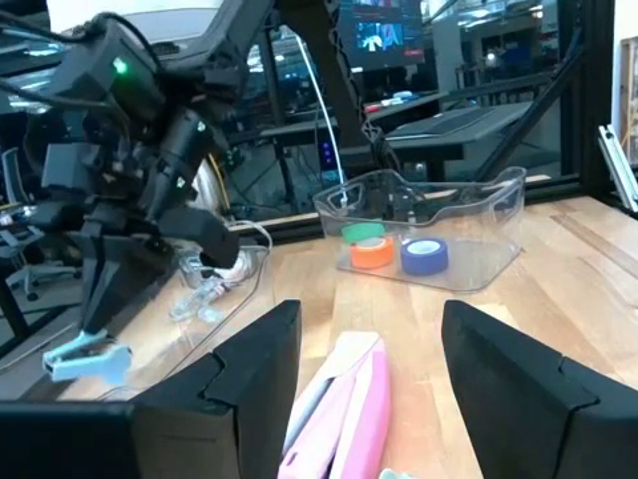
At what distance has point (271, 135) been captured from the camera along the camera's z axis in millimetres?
1499

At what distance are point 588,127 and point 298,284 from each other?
524mm

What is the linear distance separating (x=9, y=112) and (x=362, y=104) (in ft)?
12.59

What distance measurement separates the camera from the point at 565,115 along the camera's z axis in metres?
0.69

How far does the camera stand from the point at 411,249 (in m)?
0.51

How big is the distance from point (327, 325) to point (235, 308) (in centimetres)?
14.6

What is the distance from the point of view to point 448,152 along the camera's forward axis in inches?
44.56

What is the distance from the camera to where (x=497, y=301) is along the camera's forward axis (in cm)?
45.9

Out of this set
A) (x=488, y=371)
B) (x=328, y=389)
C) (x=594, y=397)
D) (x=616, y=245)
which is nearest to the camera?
(x=594, y=397)

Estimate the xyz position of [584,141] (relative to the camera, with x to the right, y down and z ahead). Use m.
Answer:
(0.431, -0.159, 0.684)

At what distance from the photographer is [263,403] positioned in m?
0.07

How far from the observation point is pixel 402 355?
40.4cm

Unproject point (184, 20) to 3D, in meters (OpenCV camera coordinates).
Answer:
(-0.158, -0.257, 0.509)

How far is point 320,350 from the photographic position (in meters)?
0.44

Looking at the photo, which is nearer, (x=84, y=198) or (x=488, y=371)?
(x=488, y=371)

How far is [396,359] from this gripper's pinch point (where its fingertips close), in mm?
310

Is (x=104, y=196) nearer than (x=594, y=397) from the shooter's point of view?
No

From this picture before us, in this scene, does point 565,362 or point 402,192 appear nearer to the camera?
point 565,362

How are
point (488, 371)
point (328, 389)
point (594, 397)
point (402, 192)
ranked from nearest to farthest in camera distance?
1. point (594, 397)
2. point (488, 371)
3. point (328, 389)
4. point (402, 192)

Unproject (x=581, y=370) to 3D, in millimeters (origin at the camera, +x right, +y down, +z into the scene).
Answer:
(42, 21, 67)

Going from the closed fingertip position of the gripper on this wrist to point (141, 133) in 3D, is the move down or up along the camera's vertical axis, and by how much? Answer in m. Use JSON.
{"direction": "up", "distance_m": 0.105}

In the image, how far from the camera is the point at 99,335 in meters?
0.34

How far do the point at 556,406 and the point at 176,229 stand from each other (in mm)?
315

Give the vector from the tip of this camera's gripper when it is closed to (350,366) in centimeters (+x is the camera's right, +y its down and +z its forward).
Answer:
(1.2, 8.2, 23.5)

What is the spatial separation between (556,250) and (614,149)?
0.24 metres

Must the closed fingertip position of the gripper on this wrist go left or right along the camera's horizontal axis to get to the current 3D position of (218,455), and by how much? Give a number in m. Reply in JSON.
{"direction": "left", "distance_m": 0.025}

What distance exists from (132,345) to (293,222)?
37.4 cm
